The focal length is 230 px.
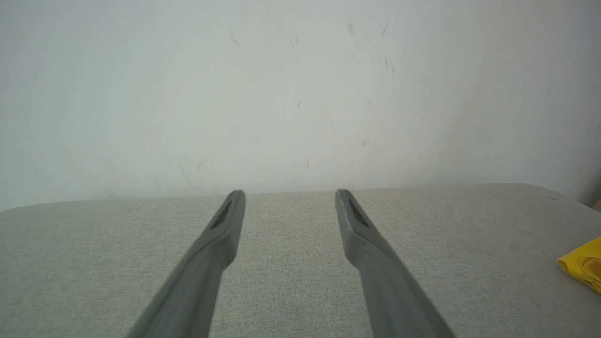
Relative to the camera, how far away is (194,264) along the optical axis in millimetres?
66

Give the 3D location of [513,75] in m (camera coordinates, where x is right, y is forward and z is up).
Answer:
(0.487, 0.503, 0.197)

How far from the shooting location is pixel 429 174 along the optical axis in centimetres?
59.3

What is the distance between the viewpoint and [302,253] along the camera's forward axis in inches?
10.06

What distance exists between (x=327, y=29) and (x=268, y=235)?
0.36 m

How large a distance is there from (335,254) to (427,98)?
16.30 inches

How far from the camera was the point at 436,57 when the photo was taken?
1.504 feet

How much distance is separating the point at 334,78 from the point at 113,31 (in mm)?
380

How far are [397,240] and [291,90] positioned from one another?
313 mm

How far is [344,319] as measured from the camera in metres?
0.19

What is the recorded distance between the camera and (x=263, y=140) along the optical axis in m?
0.48

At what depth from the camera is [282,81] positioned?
43.2cm

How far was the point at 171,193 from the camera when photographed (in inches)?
19.86

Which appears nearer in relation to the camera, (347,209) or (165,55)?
(347,209)

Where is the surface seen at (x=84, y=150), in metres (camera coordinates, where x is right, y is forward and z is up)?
(-0.418, 0.438, 0.022)

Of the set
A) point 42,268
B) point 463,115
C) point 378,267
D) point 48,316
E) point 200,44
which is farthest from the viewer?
point 463,115

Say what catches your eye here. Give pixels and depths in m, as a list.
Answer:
- pale wall (301, 93): 0.448 m
